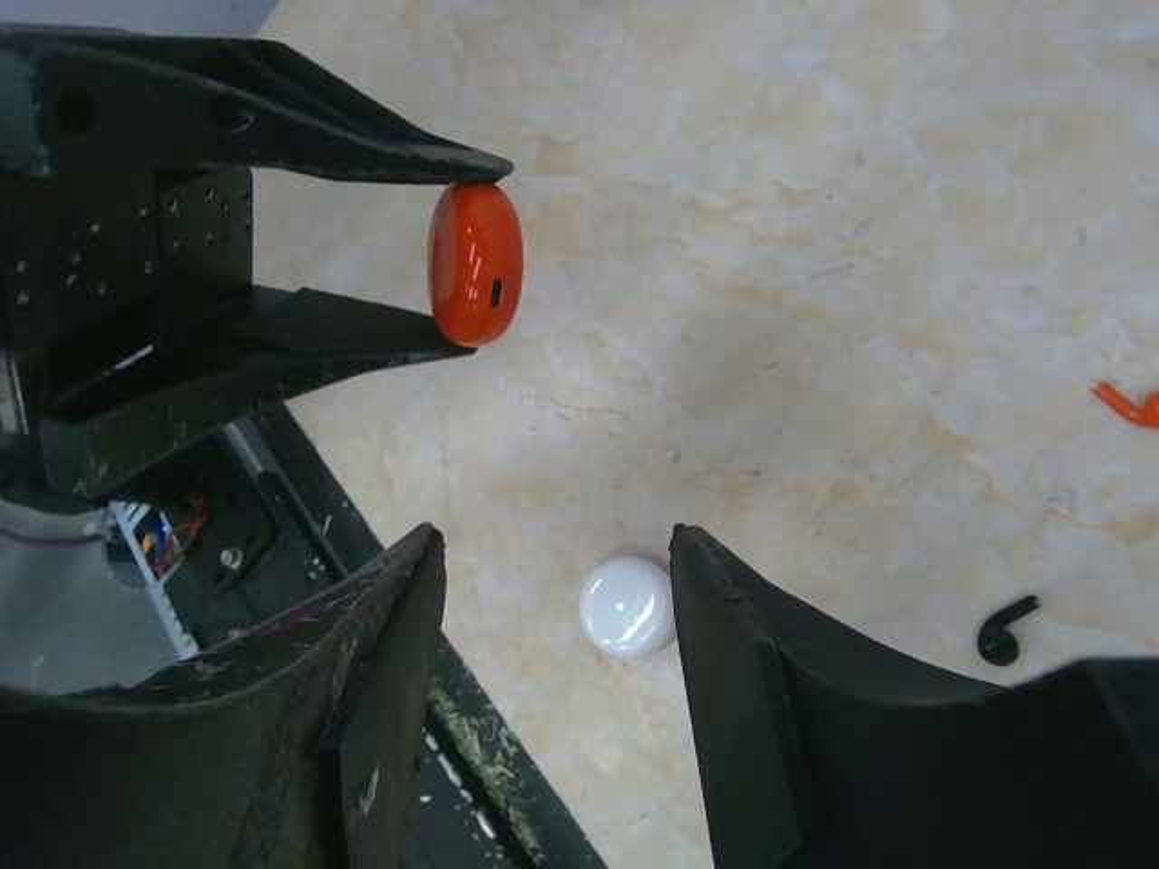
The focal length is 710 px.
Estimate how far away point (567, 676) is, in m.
0.368
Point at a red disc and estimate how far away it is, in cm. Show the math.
Position in the image: (477, 236)
Edge pixels: (475, 185), (475, 346)
Size in pixels = 346 - 185 = 161 px
Actual size ≈ 4.6 cm
Depth = focal length × actual size / size in pixels = 710 × 4.6 / 161 = 20.3 cm
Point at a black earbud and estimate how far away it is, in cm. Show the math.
Position in the image: (996, 641)
Edge pixels: (990, 663), (1016, 601)
Size in pixels = √((1016 - 990)² + (663 - 601)²) = 67 px
Actual size ≈ 2.8 cm
Depth = focal length × actual size / size in pixels = 710 × 2.8 / 67 = 29.7 cm
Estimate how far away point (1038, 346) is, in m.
0.307
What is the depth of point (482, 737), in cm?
39.4
